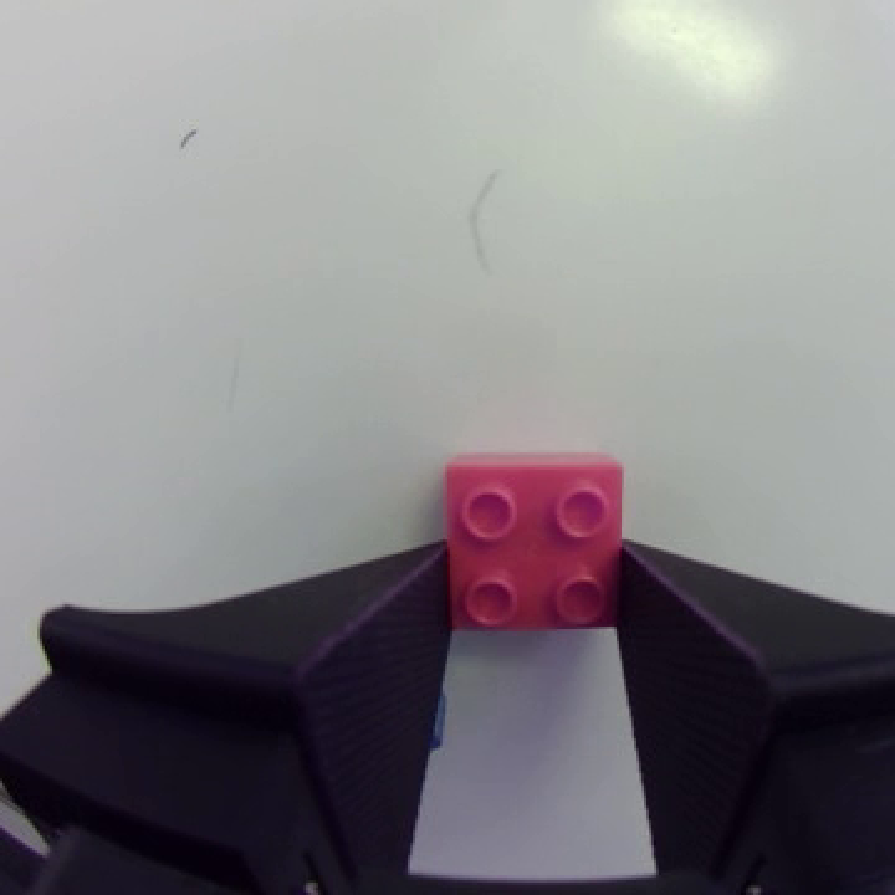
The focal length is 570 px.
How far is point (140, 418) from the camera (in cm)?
11.4
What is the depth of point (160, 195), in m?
0.11
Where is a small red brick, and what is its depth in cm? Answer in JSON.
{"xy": [538, 518], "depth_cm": 9.8}
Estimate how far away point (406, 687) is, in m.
0.07
